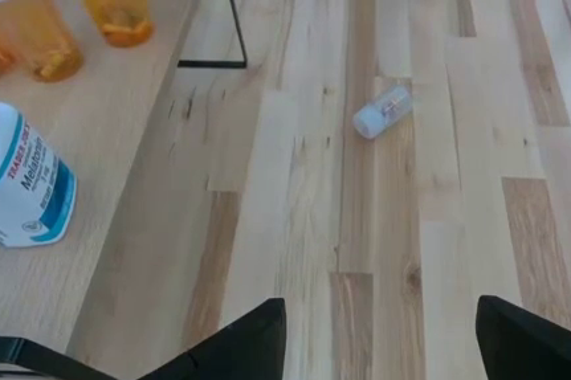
gripper nearer the small white bottle located at [386, 110] vs the orange bottle located at [127, 33]: orange bottle
